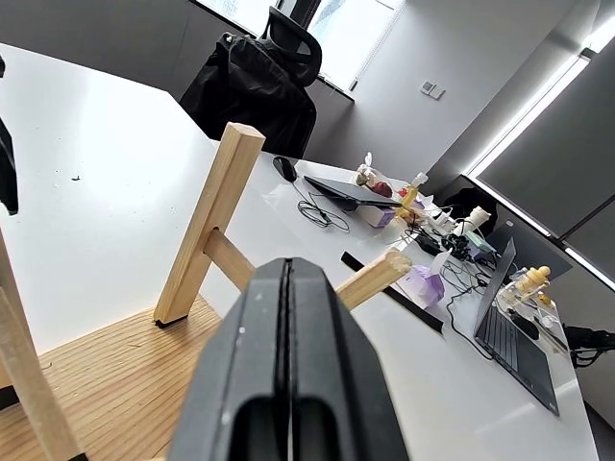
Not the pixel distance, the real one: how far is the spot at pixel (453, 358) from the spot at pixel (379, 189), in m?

0.796 m.

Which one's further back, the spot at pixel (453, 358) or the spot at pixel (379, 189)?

The spot at pixel (379, 189).

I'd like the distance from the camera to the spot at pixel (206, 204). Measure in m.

0.245 m.

